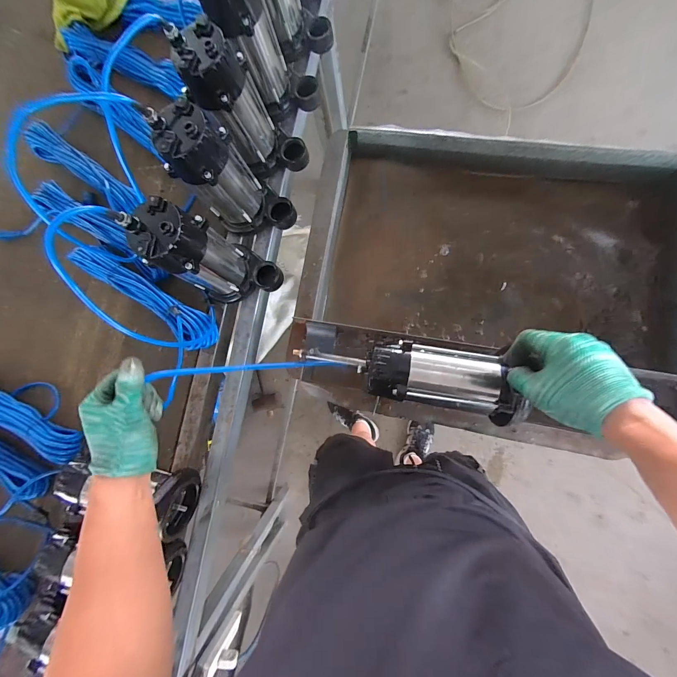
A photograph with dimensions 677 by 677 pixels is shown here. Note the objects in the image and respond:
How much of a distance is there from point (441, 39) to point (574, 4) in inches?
29.42

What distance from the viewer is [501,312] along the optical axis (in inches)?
26.77

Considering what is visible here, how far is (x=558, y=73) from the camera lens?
1.48 meters

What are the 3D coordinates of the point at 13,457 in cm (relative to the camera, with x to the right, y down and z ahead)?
(-72.2, 26.4, 67.6)

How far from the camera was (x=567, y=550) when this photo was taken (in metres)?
1.15

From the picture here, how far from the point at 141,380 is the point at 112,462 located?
94 mm

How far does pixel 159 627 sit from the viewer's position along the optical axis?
12.35 inches

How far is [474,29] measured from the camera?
1.56 meters

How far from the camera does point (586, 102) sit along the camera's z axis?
1652 mm

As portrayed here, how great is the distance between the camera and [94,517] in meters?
0.32

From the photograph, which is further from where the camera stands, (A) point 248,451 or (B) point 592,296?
(A) point 248,451

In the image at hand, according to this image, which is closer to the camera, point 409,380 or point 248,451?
point 409,380

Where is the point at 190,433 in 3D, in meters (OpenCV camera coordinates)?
(-0.304, 0.196, 0.626)

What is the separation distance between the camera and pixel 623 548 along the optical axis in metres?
1.19

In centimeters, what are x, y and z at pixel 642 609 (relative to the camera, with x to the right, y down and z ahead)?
(113.7, 101.4, 113.6)

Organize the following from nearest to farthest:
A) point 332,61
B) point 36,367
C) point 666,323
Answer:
point 666,323, point 36,367, point 332,61

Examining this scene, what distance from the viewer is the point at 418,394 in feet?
1.49

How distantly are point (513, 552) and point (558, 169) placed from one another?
0.72 m

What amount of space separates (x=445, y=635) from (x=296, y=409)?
1242 millimetres

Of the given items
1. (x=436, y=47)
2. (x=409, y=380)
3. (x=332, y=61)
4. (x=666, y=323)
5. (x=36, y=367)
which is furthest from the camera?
(x=436, y=47)

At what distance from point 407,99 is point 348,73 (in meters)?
0.36

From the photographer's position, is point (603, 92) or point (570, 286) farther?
point (603, 92)

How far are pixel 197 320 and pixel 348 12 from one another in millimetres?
1576
